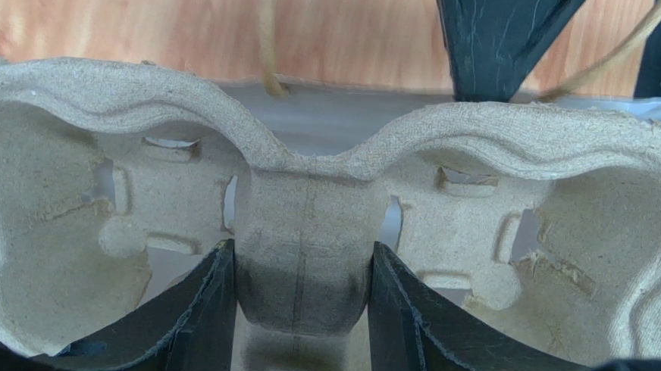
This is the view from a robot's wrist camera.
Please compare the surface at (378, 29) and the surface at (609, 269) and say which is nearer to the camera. the surface at (609, 269)
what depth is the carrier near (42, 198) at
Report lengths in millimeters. 144 millimeters
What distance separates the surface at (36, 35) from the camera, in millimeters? 445 millimeters
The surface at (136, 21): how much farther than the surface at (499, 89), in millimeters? 320 millimeters
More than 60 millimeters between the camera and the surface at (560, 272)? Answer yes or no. yes
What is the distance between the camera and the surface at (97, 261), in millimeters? 162 millimeters
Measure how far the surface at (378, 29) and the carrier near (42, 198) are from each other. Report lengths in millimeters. 335 millimeters
